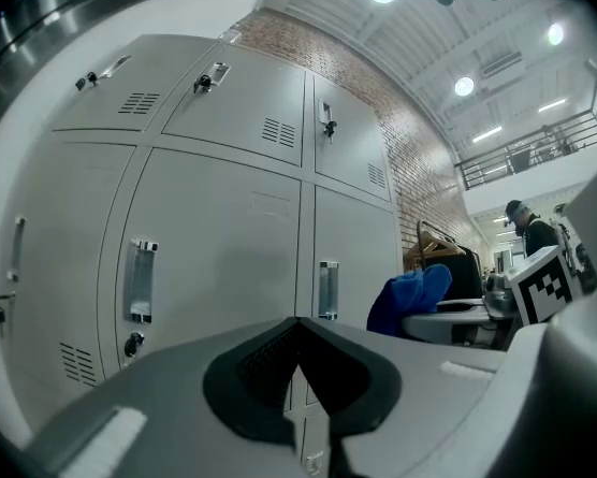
The picture puts the cabinet seen at (213, 226) at a depth of 21.4 cm.
From where the picture was taken, pixel (249, 236) is about 23.5 cm away.
The depth of pixel (243, 104) is 27.0 cm.
